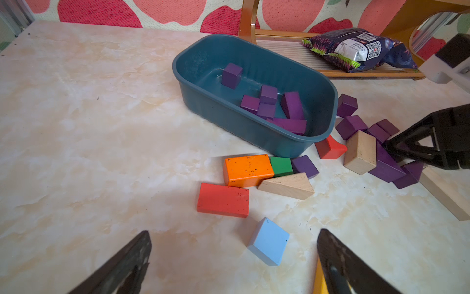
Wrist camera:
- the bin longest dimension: 241 millimetres
